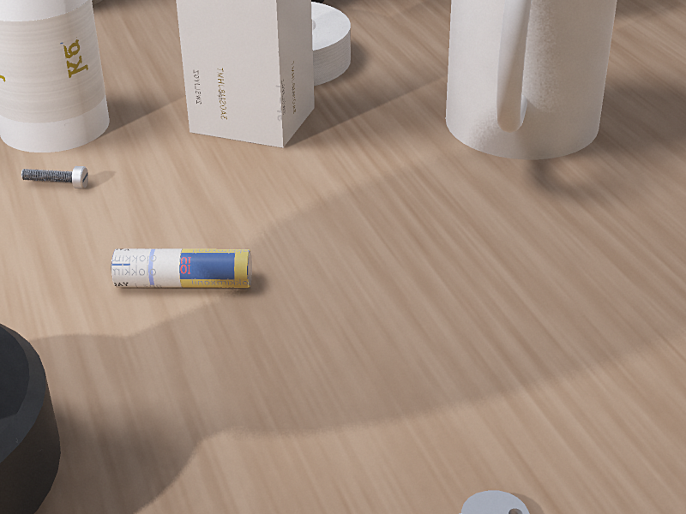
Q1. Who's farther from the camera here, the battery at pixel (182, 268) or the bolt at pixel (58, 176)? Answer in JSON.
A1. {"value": "bolt"}

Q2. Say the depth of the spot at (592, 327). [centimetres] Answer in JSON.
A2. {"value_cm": 38.9}

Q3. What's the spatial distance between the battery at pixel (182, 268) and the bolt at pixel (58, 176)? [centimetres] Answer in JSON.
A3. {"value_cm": 9.7}

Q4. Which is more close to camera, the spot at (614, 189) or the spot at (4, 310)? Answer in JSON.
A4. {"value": "spot at (4, 310)"}

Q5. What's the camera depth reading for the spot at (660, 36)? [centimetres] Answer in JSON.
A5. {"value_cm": 58.8}

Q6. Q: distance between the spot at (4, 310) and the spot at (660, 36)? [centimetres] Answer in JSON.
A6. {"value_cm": 37.3}

